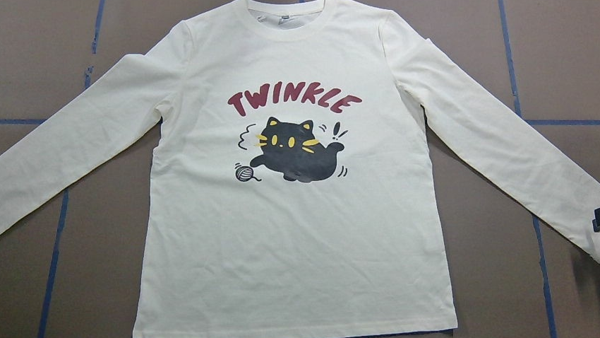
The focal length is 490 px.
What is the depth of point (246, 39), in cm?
95.5
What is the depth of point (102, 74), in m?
0.921
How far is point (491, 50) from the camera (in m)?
0.965
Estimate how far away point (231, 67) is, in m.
0.936
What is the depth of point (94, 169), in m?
0.859
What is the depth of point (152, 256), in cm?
80.8
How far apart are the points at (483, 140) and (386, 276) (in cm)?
31.0
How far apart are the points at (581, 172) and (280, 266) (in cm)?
54.8
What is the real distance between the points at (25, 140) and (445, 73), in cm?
77.6
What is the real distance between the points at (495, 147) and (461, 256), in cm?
21.4
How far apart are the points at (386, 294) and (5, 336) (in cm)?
59.6
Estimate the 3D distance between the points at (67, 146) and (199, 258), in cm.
32.0
